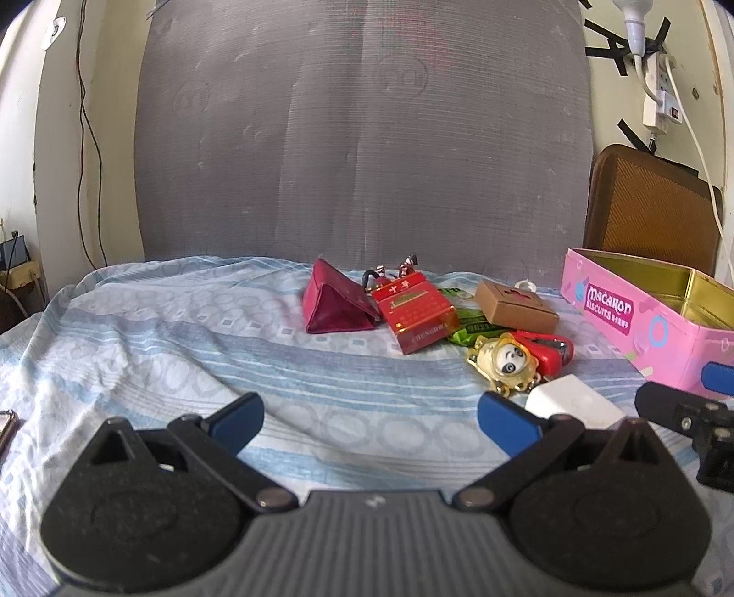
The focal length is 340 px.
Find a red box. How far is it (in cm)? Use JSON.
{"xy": [419, 313], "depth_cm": 28.5}
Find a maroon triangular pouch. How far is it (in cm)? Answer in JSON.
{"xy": [335, 303], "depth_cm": 30.9}
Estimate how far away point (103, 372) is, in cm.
20.6
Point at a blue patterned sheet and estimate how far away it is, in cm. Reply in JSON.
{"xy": [146, 343], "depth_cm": 25.4}
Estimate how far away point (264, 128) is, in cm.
43.0
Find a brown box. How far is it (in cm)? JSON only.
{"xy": [508, 307], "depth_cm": 27.7}
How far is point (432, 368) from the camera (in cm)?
25.9
